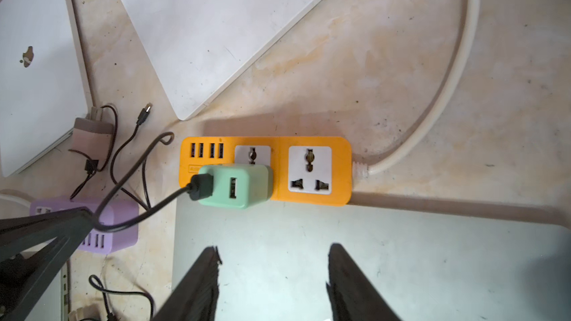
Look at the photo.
**Question:** Tell me how much farther the gripper must advance to line up with the purple strip at column 124, row 238.
**Answer:** The axial distance from the jaws to the purple strip at column 124, row 238 is 11.7 centimetres.

**Question:** What direction, left or right, puts the gripper in line with the purple strip at column 124, row 238?
**Answer:** With the gripper as reference, the purple strip at column 124, row 238 sits to the left.

**Question:** sideways offset the laptop charger at column 235, row 184 vs gripper
**Answer:** Measured sideways from the fingers, the position of the laptop charger at column 235, row 184 is 2.4 centimetres to the left.

**Question:** which closer to fingertip, the orange power strip at column 314, row 169 or the silver laptop at column 400, row 269
**Answer:** Of the silver laptop at column 400, row 269 and the orange power strip at column 314, row 169, the fingertips are closer to the orange power strip.

**Question:** What is the depth gap between the gripper fingertips and the laptop charger at column 235, row 184, along the approach direction only?
**Answer:** The fingertips would draw level with the laptop charger at column 235, row 184 after a forward move of 5.8 centimetres.

